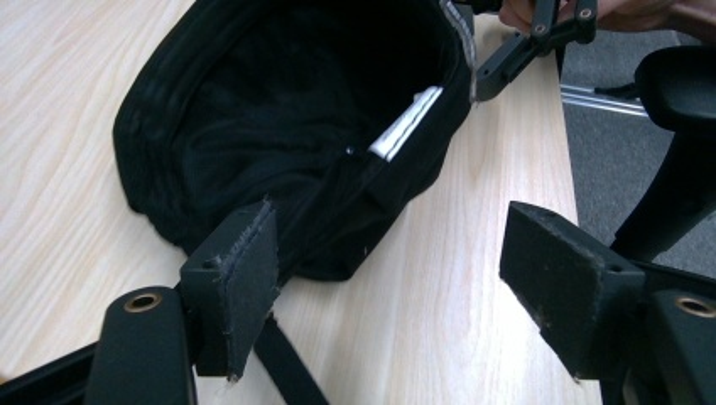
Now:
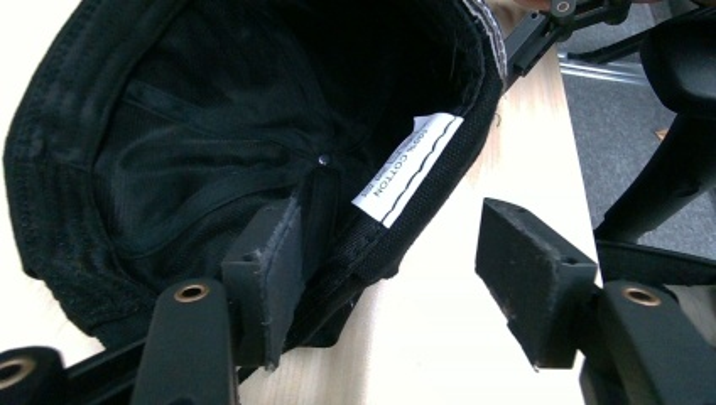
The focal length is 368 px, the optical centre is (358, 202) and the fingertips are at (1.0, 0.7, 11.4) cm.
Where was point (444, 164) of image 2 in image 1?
[431, 118]
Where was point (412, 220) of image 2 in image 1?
[407, 157]
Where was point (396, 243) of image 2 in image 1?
[397, 174]
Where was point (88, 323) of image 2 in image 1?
[173, 237]
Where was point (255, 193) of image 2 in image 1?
[294, 171]
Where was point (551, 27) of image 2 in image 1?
[532, 45]
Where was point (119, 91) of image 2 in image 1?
[195, 89]
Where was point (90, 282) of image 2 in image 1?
[172, 216]
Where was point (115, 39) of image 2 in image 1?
[199, 48]
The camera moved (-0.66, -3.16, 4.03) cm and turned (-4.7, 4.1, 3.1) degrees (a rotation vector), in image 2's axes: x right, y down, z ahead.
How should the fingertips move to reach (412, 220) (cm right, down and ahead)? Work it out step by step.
Same point in image 1: (407, 157)
Lens distortion: small
Corrected for the turn = (407, 157) rotated by (4.7, -4.1, -3.1) degrees = (378, 124)
Shift in y = 124 - 220 = -96 px
Pixels from centre = 124 - 202 = -78 px
Depth = (focal length × move down - pixels from centre × move ahead) / shift = (368 × (-3.16) - (-78) × 4.03) / (-96) = (-1162.88 - (-314.34)) / (-96) = -848.54 / (-96) = 8.8 cm
Right of the camera = (x - centre x) × depth / focal length = (412 - 358) × 8.8 / 368 = 1.3 cm
Down from the camera = (y - centre y) × depth / focal length = (220 - 202) × 8.8 / 368 = 0.4 cm
From the fingertips = (right, down, depth) - fingertips = (1.3, 0.4, 8.8) - (1.0, 0.7, 11.4) = (0.3, -0.3, -2.6) cm
If I closed now, would that point be between the fingertips? maybe
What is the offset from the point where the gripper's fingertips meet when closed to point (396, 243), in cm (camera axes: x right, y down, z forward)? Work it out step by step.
Same point in image 1: (397, 174)
Lens distortion: small
Corrected for the turn = (397, 174) rotated by (4.7, -4.1, -3.1) degrees = (368, 142)
Shift in y = 142 - 243 = -101 px
Pixels from centre = 142 - 202 = -60 px
Depth = (focal length × move down - pixels from centre × move ahead) / shift = (368 × (-3.16) - (-60) × 4.03) / (-101) = (-1162.88 - (-241.8)) / (-101) = -921.08 / (-101) = 9.1 cm
Right of the camera = (x - centre x) × depth / focal length = (396 - 358) × 9.1 / 368 = 0.9 cm
Down from the camera = (y - centre y) × depth / focal length = (243 - 202) × 9.1 / 368 = 1.0 cm
From the fingertips = (right, down, depth) - fingertips = (0.9, 1.0, 9.1) - (1.0, 0.7, 11.4) = (-0.1, 0.3, -2.3) cm
If I closed now, would that point be between the fingertips? yes
